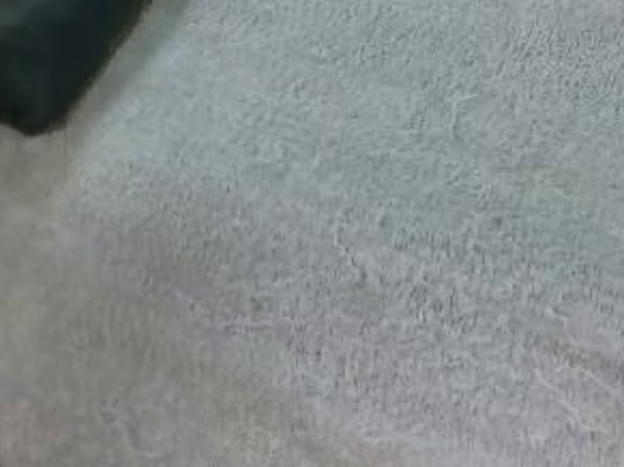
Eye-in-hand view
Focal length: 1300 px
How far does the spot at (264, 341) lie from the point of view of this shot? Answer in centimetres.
48.8 centimetres.
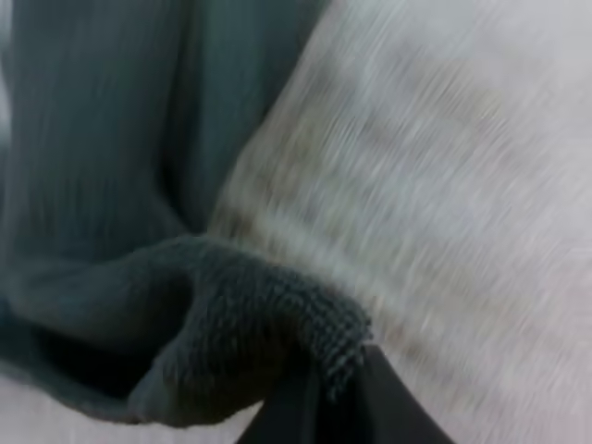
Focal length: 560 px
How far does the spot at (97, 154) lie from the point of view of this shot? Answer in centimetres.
23.3 centimetres.
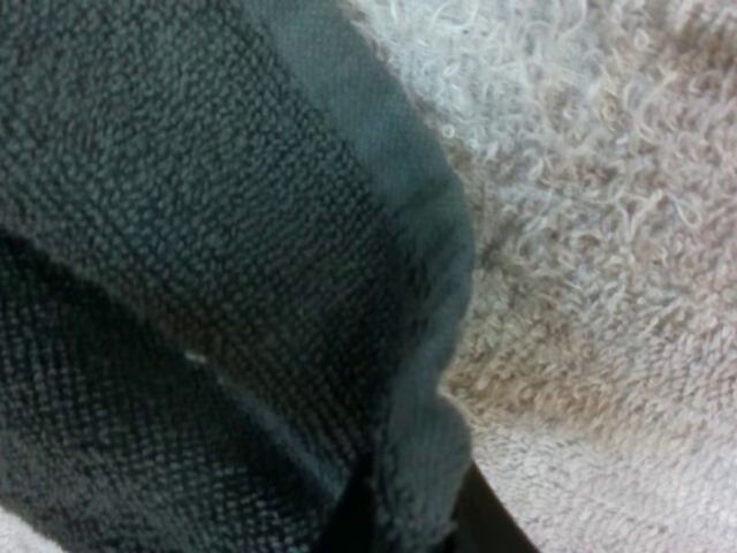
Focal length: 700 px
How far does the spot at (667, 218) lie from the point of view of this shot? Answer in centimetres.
12.4 centimetres.
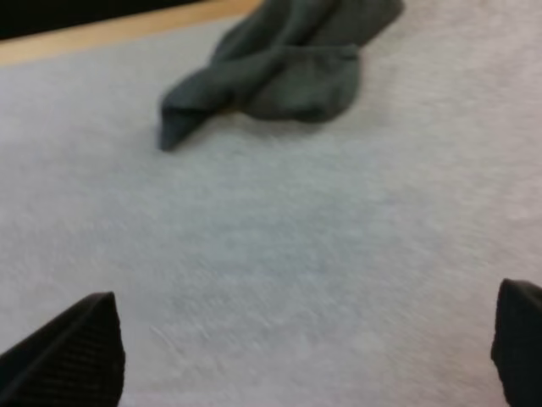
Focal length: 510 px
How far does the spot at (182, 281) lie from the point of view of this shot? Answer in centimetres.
43.3 centimetres.
